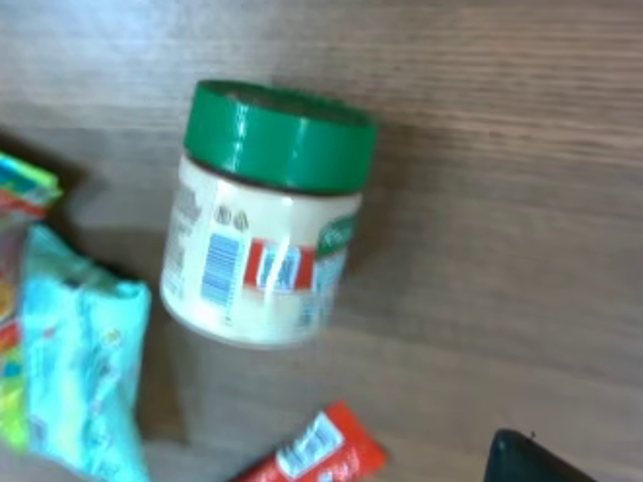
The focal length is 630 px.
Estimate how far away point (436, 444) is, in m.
0.27
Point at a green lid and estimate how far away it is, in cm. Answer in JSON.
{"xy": [286, 138], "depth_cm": 19.5}
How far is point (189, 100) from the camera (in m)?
0.27
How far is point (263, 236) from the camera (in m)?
0.20
